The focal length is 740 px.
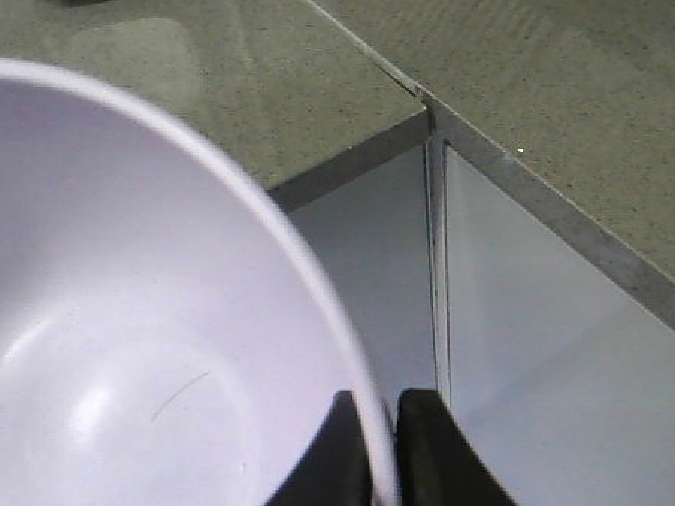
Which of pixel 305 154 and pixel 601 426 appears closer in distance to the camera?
pixel 305 154

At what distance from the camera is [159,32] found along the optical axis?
2.592 feet

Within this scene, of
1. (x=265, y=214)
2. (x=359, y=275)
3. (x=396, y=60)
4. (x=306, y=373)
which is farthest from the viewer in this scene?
(x=359, y=275)

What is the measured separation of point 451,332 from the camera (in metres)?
0.95

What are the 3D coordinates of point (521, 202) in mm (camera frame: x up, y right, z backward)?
(44, 158, -621)

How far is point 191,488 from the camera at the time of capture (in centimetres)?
15.7

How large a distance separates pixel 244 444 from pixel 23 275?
0.190ft

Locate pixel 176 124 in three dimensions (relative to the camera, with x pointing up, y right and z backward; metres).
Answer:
(0.019, -0.024, -0.113)

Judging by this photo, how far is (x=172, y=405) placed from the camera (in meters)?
0.16

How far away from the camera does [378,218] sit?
2.502 ft

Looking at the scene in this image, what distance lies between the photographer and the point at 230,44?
2.490 ft

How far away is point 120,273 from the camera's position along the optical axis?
0.519 feet

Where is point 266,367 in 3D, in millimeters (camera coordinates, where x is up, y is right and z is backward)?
(-23, -14, -151)

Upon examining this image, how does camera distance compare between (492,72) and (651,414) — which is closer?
(651,414)

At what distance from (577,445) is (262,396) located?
0.71 m

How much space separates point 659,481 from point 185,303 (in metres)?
0.64

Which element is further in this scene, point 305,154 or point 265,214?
point 305,154

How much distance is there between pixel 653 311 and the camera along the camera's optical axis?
0.54 m

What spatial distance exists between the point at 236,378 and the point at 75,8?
31.17 inches

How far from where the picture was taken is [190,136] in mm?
112

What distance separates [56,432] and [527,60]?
1.985ft

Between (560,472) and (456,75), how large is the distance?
1.609 ft

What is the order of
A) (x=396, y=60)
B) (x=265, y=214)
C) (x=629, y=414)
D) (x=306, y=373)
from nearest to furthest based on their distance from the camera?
(x=265, y=214) < (x=306, y=373) < (x=629, y=414) < (x=396, y=60)
